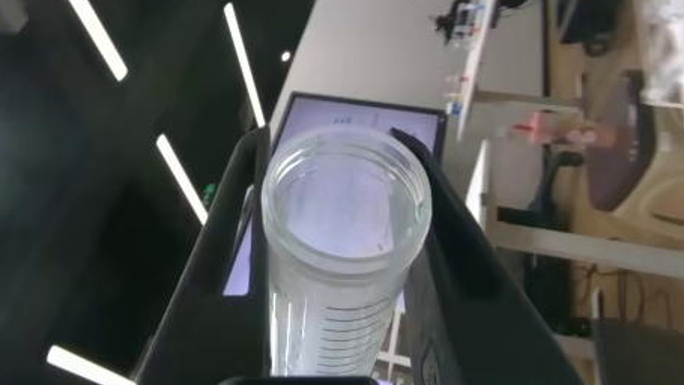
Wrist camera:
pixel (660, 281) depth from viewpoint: 74.8 in
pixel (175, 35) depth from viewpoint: 159.1 in
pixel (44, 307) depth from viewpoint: 137.3 in
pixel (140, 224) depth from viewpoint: 165.5 in
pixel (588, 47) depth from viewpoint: 116.0 in
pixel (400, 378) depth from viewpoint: 70.8 in
